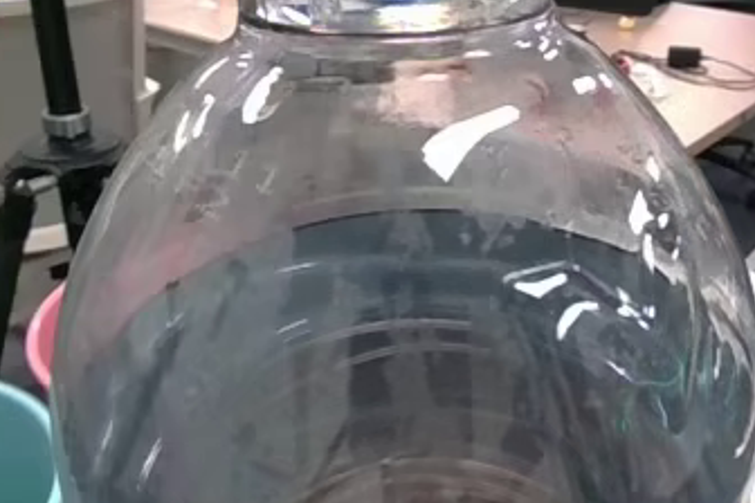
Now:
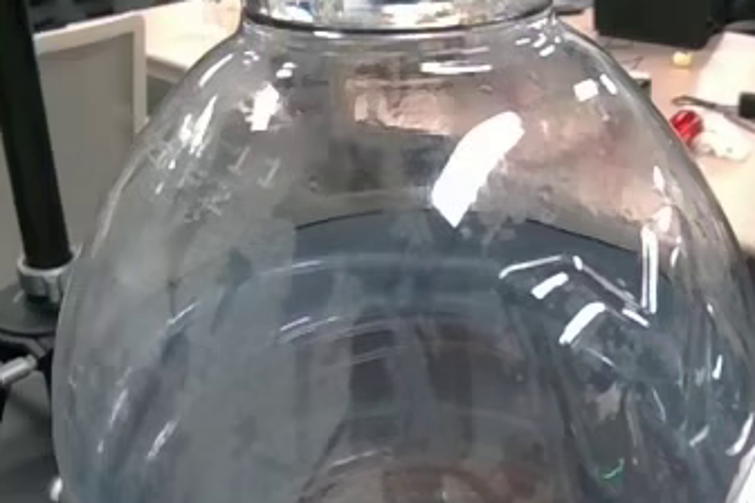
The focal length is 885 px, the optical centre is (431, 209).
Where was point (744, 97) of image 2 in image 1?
[672, 50]
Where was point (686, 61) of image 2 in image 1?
[630, 25]
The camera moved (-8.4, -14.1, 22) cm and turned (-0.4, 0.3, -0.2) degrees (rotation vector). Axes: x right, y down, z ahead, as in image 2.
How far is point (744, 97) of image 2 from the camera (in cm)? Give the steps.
Same point in image 1: (672, 50)
Lens distortion: small
Corrected for the turn = (672, 50) rotated by (0.4, -0.3, 0.2) degrees = (668, 45)
Shift in x = 668 - 744 = -76 px
Pixels from centre = 668 - 431 = 237 px
Depth = (focal length × move right - pixels from centre × move ahead) / shift = (885 × (-8.4) - 237 × 22) / (-76) = (-7434 - 5214) / (-76) = -12648 / (-76) = 166.4 cm
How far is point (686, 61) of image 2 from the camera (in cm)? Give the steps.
Same point in image 1: (630, 25)
Lens distortion: small
Corrected for the turn = (630, 25) rotated by (0.4, -0.3, 0.2) degrees = (626, 19)
Shift in x = 626 - 686 = -60 px
Pixels from centre = 626 - 431 = 195 px
Depth = (focal length × move right - pixels from centre × move ahead) / shift = (885 × (-8.4) - 195 × 22) / (-60) = (-7434 - 4290) / (-60) = -11724 / (-60) = 195.4 cm
